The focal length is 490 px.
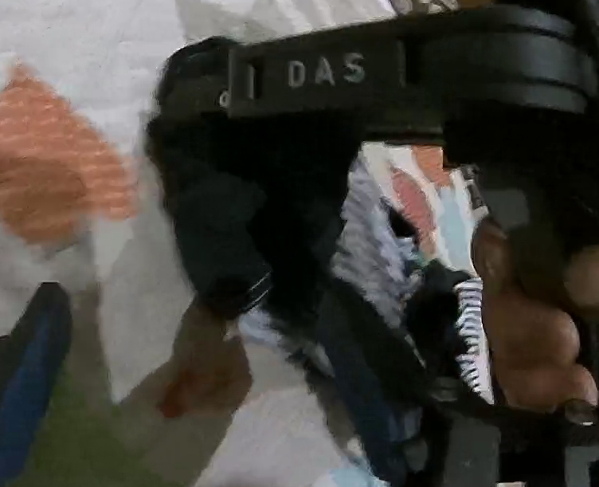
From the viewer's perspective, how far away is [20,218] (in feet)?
0.38

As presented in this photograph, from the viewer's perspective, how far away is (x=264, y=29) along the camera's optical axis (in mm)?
295

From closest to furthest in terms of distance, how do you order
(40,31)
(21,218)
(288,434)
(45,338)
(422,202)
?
1. (45,338)
2. (21,218)
3. (40,31)
4. (288,434)
5. (422,202)

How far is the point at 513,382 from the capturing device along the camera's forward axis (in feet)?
0.39

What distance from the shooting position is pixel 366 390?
96mm

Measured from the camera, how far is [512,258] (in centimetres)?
12.1

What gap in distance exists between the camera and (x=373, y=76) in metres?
0.09

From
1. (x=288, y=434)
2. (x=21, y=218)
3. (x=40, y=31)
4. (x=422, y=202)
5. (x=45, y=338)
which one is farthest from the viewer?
(x=422, y=202)

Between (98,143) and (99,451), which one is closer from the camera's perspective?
(99,451)

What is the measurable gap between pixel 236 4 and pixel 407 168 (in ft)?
0.81

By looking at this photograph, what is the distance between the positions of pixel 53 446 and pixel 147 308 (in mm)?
55

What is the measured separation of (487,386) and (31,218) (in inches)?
20.62

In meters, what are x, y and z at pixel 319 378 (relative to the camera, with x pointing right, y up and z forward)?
(0.011, -0.064, 0.225)

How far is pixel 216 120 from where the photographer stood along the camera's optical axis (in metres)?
0.16

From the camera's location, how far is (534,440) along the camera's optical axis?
0.08m

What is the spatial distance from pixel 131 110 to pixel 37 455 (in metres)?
0.12

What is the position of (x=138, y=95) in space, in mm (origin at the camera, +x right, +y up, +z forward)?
(-61, 57, 174)

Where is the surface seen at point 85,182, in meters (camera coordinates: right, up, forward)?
(-0.066, 0.018, 0.141)

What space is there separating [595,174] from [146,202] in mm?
137

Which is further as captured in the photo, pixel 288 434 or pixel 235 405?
pixel 288 434

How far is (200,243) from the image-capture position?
167 millimetres

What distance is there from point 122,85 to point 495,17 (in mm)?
140

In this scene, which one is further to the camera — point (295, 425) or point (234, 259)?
point (295, 425)
